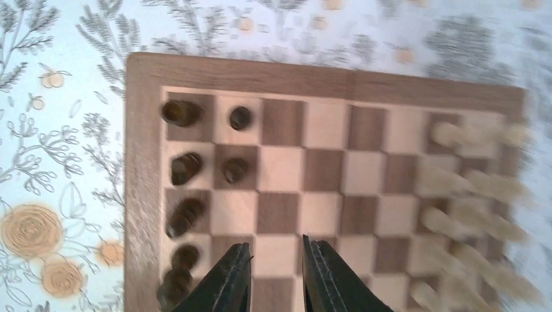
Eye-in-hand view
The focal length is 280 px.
Now determine: point column 215, row 293 or point column 295, row 207, which is farther from the camera?
a: point column 215, row 293 b: point column 295, row 207
Answer: b: point column 295, row 207
Point column 486, row 157: less than 40 cm from camera?
a: Yes b: No
Answer: a: Yes
farther from camera: point column 216, row 286 than point column 262, row 190?
a: Yes b: No
Answer: b: No
I'd like the distance from the camera to point column 294, row 192.
a: 9.1 cm b: 19.1 cm
Answer: b: 19.1 cm
Please report the distance between the lens and point column 309, row 41.
a: 5.0 cm b: 10.1 cm c: 20.6 cm
Answer: c: 20.6 cm
